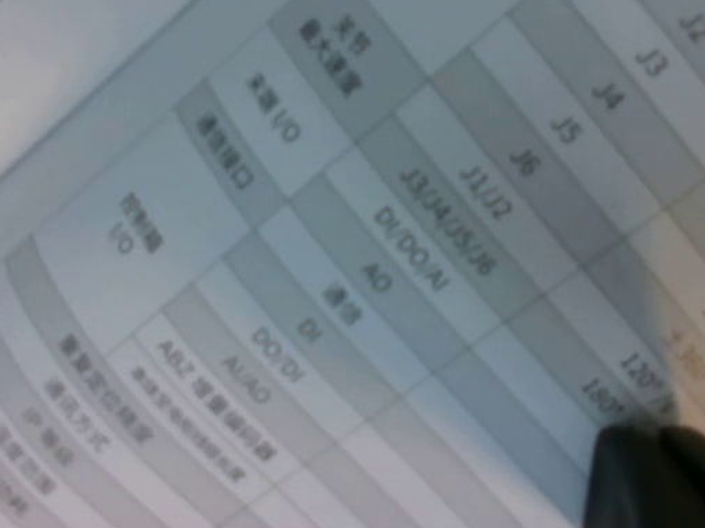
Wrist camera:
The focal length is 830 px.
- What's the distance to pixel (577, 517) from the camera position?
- It's roughly 12.0 cm from the lens.
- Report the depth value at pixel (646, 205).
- 11.5 cm or so.
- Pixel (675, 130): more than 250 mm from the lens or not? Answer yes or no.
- No.
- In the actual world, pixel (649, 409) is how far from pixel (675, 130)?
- 3.8 cm or so.
